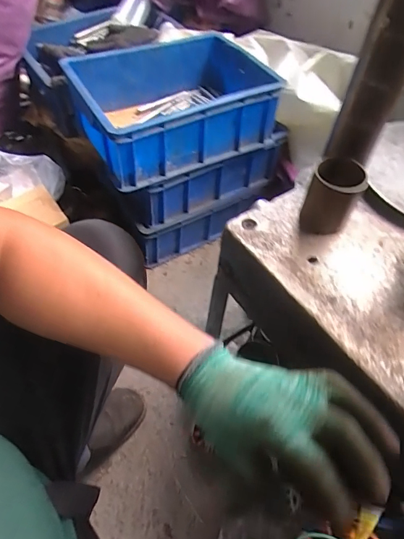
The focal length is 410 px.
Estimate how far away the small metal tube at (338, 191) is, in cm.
58.1
